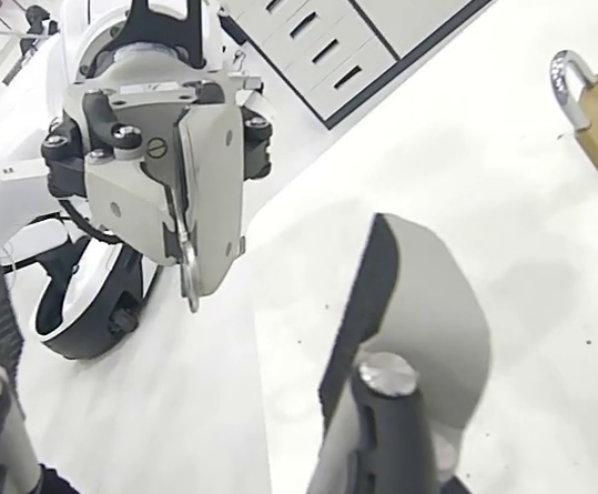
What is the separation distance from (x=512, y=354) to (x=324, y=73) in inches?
89.08

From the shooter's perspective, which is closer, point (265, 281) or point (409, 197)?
point (409, 197)

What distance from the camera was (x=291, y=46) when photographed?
2.318m

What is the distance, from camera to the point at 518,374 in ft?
0.888

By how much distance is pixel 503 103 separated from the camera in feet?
1.346

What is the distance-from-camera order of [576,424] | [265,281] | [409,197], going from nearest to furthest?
[576,424]
[409,197]
[265,281]

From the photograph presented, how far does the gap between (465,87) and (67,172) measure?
13.90 inches

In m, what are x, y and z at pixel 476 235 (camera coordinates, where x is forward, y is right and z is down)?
(0.345, 0.102, -0.006)

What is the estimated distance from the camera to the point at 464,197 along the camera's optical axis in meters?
0.375

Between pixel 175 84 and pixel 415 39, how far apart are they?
2330 mm

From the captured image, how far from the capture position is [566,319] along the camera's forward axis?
27.3 cm

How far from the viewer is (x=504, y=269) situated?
1.039 ft

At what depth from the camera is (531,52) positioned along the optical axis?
42.3cm

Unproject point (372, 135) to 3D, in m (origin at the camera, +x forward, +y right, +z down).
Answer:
(0.512, 0.067, -0.100)

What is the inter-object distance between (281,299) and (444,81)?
226mm

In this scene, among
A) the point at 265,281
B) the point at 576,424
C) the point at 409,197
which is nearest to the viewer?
the point at 576,424

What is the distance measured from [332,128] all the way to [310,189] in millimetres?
2040

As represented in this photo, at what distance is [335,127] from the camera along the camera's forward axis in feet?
8.150

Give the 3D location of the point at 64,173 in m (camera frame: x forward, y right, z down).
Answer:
(0.192, -0.087, -0.029)

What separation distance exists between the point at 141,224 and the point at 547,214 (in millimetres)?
232

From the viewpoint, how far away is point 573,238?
0.300m
